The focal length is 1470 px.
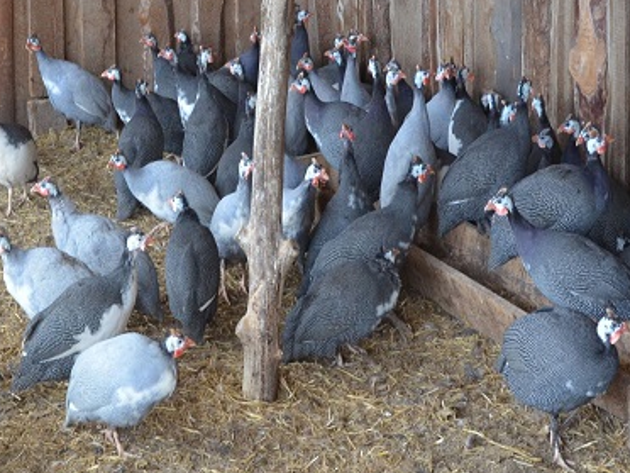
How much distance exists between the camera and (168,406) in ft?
19.9

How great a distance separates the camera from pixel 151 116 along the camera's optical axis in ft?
27.5

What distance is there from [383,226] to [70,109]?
9.78ft

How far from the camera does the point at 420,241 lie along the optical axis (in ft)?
25.0

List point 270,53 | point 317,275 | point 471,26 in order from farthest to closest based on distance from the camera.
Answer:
point 471,26 → point 317,275 → point 270,53

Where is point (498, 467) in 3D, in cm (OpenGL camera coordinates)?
(70, -87, -558)

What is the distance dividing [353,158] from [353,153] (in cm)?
12

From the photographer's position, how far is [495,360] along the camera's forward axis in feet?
21.1

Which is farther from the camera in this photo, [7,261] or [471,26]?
[471,26]

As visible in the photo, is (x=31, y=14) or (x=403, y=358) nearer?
(x=403, y=358)

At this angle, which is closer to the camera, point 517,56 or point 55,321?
point 55,321

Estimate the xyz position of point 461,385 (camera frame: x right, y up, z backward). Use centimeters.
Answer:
(62, -63, -623)

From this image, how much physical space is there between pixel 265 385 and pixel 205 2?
165 inches

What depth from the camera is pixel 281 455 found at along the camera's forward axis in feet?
18.7

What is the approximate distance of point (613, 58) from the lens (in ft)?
22.8

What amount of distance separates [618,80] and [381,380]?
1.89 metres

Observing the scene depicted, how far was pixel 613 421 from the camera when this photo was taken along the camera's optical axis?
585cm

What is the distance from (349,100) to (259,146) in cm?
289

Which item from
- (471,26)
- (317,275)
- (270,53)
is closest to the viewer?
(270,53)

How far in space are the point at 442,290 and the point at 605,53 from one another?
136 centimetres

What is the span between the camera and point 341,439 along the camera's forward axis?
229 inches

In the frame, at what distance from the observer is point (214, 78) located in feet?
29.6

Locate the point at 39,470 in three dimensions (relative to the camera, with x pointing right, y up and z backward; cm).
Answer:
(-105, -89, -556)
